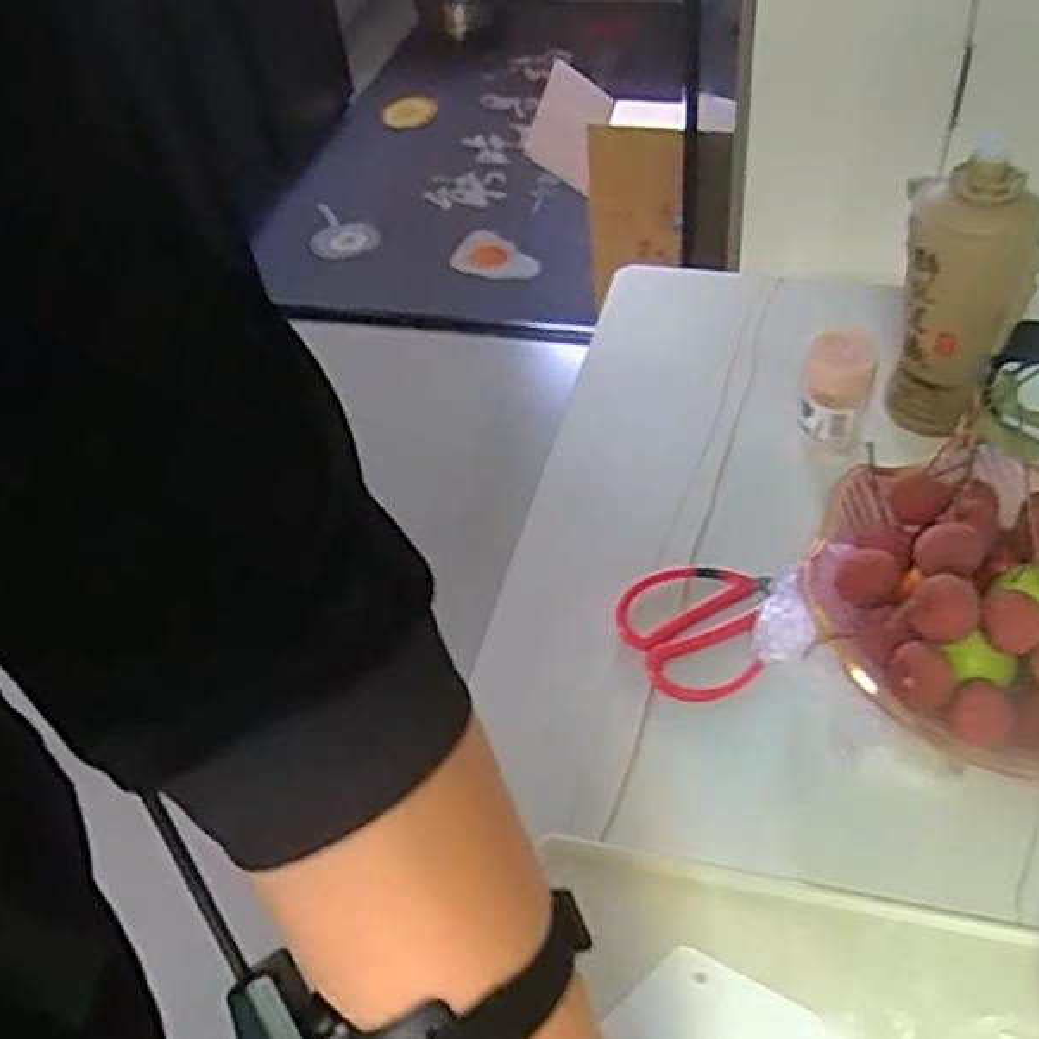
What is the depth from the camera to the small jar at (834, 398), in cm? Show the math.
Edges: (849, 329), (820, 446)
Actual span parallel to the image plane: about 8.6 cm
Span in pixels = sqrt((849 - 820)^2 + (446 - 329)^2) = 121 px
Focal length: about 1030 px
Distance = focal length * actual span / span in pixels = 1030 * 8.6 / 121 = 73.2 cm
